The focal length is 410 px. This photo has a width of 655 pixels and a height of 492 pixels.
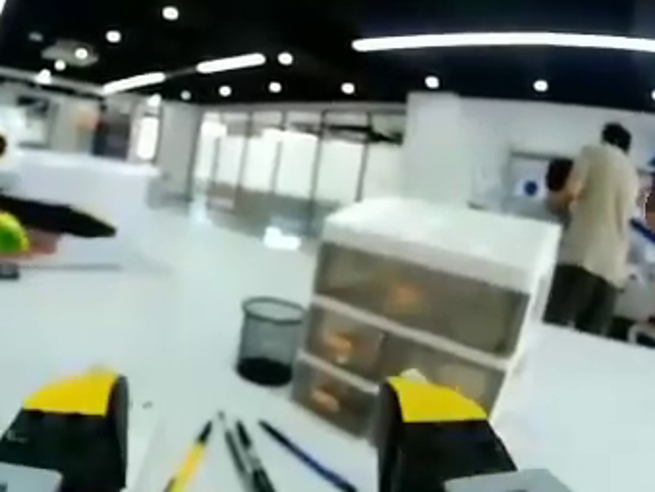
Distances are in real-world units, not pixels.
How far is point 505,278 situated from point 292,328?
10.56 inches

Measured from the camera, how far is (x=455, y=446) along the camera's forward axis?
8.3 cm

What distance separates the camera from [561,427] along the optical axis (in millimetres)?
449

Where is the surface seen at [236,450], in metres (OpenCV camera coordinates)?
(-0.078, 0.197, 0.349)

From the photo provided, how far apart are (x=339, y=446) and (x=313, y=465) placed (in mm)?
46

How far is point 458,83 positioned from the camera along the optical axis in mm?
4766

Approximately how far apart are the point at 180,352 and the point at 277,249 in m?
0.901

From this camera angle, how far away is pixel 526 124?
451.0 cm

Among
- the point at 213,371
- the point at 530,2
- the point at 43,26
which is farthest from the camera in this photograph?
the point at 43,26

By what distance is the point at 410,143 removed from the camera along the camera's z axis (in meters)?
5.119

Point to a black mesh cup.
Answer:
(271, 342)

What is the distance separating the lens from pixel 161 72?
14.886 feet

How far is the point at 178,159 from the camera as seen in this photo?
15.568ft

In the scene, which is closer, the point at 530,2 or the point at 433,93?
the point at 530,2

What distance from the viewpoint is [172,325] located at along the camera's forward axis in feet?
2.012

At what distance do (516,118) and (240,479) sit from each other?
205.03 inches

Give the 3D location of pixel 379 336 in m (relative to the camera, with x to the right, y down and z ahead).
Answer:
(0.051, 0.086, 0.383)

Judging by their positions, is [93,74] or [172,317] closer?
[172,317]
